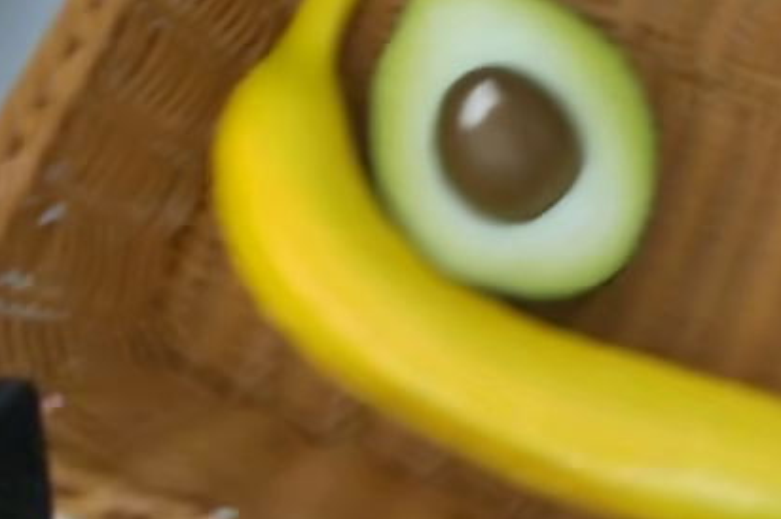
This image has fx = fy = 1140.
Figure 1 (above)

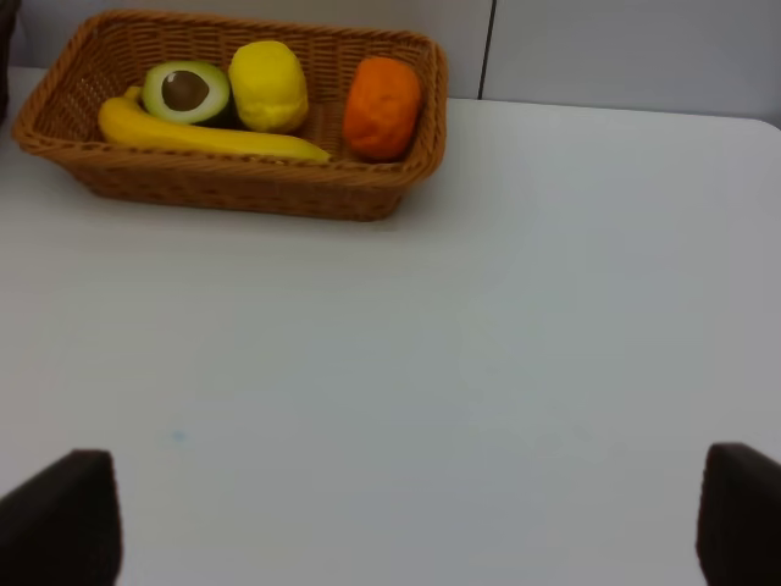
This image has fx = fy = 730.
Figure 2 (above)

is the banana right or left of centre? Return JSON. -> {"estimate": "left"}
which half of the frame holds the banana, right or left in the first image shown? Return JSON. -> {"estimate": "right"}
